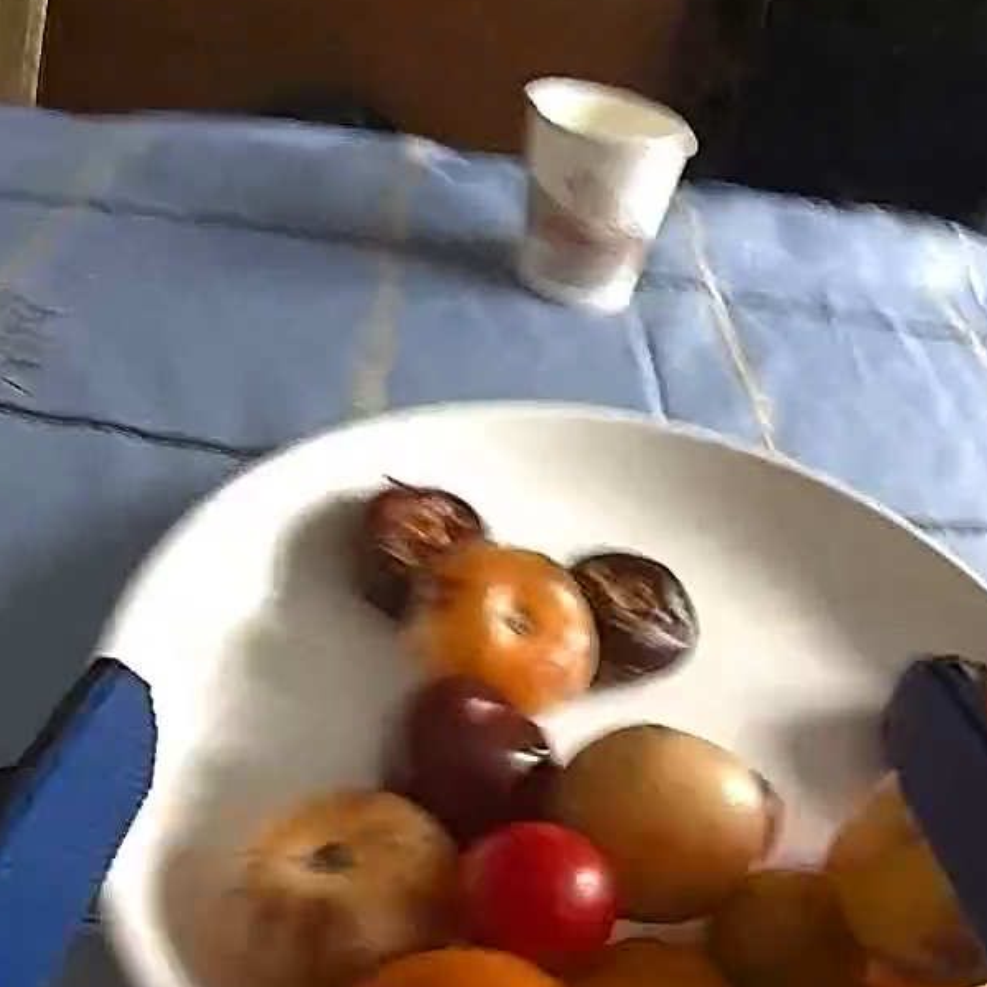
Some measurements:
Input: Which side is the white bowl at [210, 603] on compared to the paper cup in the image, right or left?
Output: Left
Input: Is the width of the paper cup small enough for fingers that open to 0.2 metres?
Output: Yes
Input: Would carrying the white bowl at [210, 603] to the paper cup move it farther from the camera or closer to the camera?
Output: Farther
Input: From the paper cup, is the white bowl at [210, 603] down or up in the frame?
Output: Down
